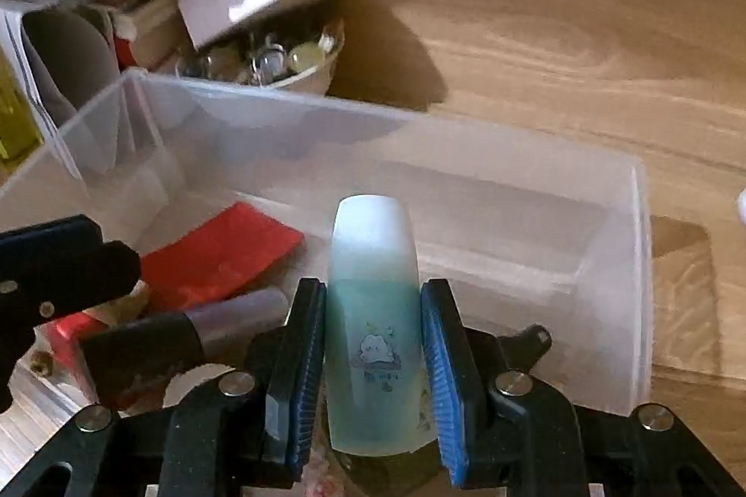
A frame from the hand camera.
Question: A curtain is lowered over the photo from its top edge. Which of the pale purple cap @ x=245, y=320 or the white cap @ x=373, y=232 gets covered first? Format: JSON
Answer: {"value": "the white cap"}

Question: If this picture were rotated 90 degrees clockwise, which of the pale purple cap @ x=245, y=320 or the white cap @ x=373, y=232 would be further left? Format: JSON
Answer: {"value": "the pale purple cap"}

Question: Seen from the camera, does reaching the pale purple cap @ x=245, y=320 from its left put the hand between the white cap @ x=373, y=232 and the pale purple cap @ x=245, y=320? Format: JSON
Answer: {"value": "no"}

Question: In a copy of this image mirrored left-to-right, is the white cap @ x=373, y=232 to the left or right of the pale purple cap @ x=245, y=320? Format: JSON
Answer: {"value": "left"}

